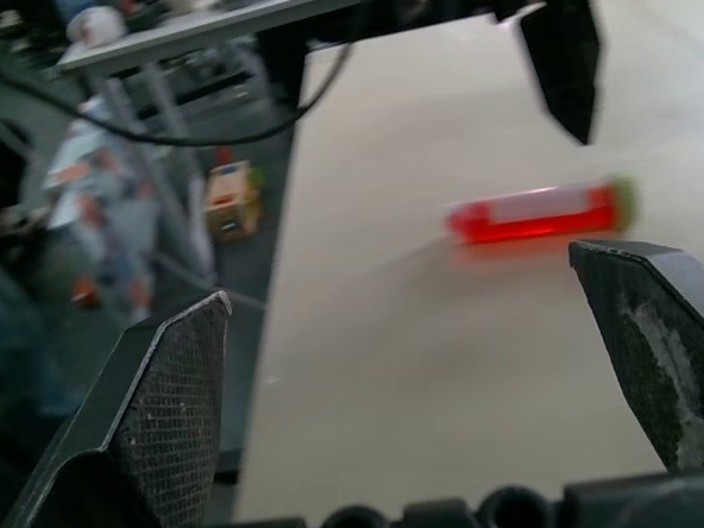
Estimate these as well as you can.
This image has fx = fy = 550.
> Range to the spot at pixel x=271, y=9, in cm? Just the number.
112.2
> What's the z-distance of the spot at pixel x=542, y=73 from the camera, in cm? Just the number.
27.9
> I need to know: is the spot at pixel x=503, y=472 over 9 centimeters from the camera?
Yes.
